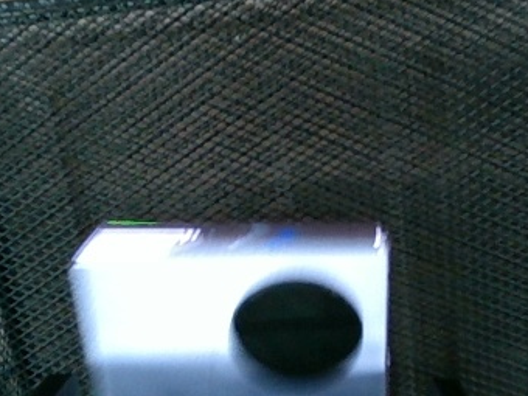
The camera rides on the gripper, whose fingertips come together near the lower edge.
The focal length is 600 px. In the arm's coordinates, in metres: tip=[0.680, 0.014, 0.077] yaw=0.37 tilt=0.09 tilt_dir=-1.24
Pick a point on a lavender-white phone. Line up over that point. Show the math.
Lavender-white phone: pixel (233, 373)
Going straight down, the gripper lands at: (259, 393)
Offset right in the image ≈ -0.006 m
Offset up in the image ≈ 0.012 m
Image right, in the arm's axes = (cos(yaw), sin(yaw)) = (cos(0.37), sin(0.37)) = (0.932, 0.362)
Image up, in the arm's axes = (-sin(yaw), cos(yaw)) = (-0.362, 0.932)
Move = offset right × image right + offset up × image up = -0.006 × (0.932, 0.362) + 0.012 × (-0.362, 0.932) = (-0.010, 0.009) m
Target = tip + move = (0.680, 0.014) + (-0.010, 0.009) = (0.670, 0.023) m
Length of the move = √((-0.010)² + 0.009²) = 0.013 m
Lined up to begin with (within 0.02 m)? 0.013 < 0.02, so yes
